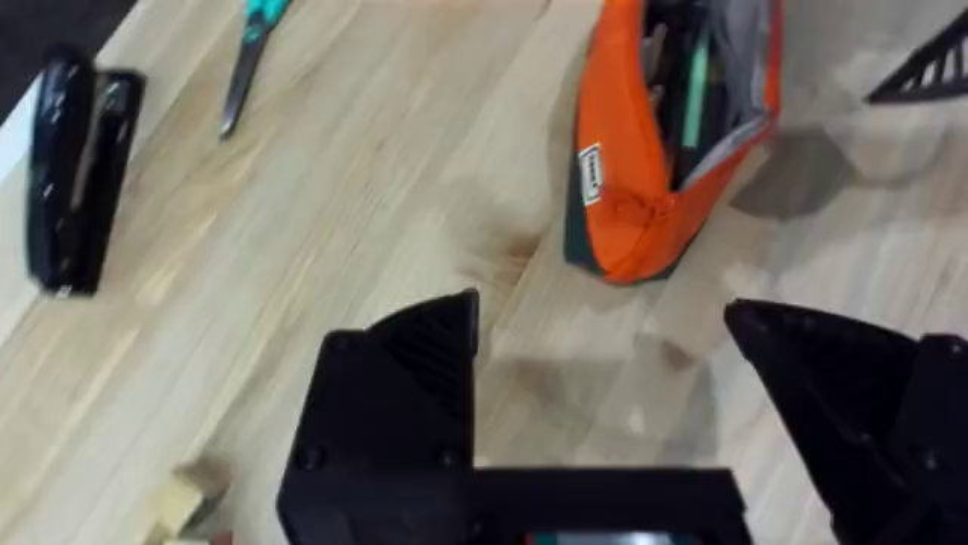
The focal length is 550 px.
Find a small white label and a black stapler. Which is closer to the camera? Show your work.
Small white label: pixel (590, 158), depth: about 36.3 cm
Black stapler: pixel (88, 100), depth: about 41.5 cm
Depths: 36.3 < 41.5
Answer: small white label
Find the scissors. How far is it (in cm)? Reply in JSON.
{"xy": [253, 43], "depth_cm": 45.4}
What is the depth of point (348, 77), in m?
0.448
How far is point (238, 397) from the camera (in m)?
0.395
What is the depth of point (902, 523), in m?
0.130
